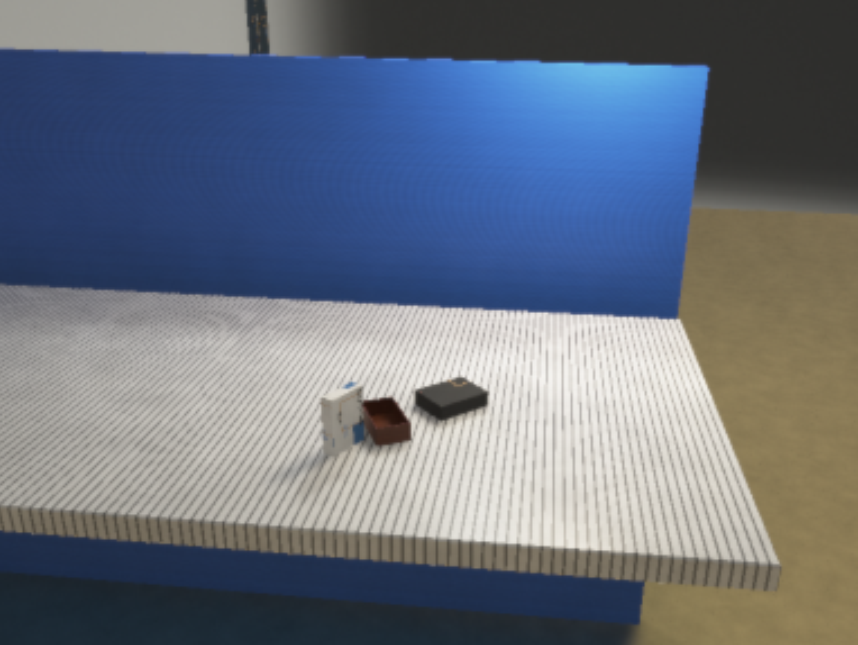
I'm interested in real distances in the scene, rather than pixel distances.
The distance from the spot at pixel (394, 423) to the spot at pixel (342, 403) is 98 millimeters.
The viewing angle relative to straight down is 69°.
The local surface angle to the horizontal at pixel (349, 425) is 90°.
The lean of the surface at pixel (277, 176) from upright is 0°.
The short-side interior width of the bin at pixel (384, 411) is 36 millimeters.
